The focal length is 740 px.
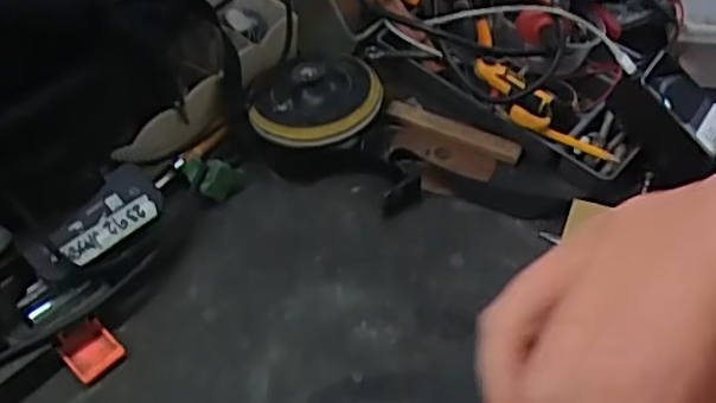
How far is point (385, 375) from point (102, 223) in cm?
23.6

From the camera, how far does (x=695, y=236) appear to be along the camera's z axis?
0.437 ft

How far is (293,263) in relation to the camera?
60.4 centimetres

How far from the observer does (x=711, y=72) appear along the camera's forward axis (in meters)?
0.759

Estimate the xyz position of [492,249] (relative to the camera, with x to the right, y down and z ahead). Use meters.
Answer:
(0.111, 0.039, 0.606)

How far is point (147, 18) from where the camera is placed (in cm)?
56.8

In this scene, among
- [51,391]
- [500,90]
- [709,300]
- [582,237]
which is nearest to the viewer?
[709,300]

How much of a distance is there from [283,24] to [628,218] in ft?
1.789

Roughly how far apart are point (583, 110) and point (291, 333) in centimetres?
33.7

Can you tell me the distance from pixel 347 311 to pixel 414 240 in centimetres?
8.8

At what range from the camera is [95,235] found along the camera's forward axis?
1.756ft

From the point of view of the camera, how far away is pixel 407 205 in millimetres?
634

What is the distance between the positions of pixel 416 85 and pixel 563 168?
16.6 cm

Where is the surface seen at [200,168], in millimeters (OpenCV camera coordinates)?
(-133, -28, 624)

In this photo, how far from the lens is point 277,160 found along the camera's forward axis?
650 mm

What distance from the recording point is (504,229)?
62.0 centimetres

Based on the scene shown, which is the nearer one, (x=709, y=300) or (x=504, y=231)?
(x=709, y=300)

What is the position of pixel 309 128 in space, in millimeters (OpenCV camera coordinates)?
(-41, -62, 627)

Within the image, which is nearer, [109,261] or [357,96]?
[109,261]

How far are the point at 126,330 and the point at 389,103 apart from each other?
322mm

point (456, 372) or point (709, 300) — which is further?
point (456, 372)

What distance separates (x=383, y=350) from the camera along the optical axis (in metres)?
0.556

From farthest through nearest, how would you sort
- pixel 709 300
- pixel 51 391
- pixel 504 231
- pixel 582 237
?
pixel 504 231
pixel 51 391
pixel 582 237
pixel 709 300
